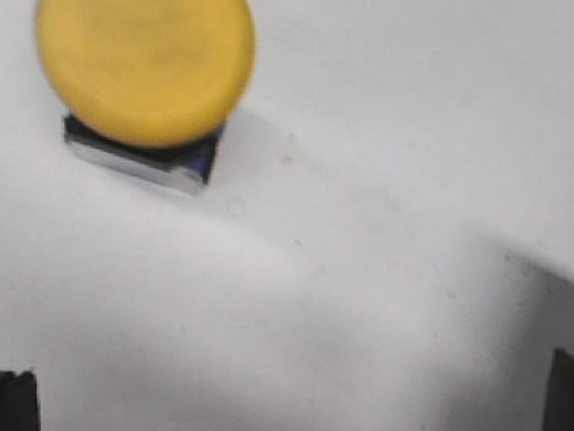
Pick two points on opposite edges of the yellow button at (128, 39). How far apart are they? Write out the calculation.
Actual size ~ 3.8 cm
Endpoints: (37, 39), (253, 39)
Size in pixels = 253 - 37 = 216 px
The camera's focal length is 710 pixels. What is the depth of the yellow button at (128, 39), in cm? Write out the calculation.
Distance = focal length * actual size / size in pixels = 710 * 3.8 / 216 = 12.5 cm
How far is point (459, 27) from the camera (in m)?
0.223
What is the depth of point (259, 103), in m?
0.209
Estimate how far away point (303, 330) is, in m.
0.206
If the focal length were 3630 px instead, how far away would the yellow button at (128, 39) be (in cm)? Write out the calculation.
Distance = focal length * actual size / size in pixels = 3630 * 3.8 / 216 = 63.9 cm
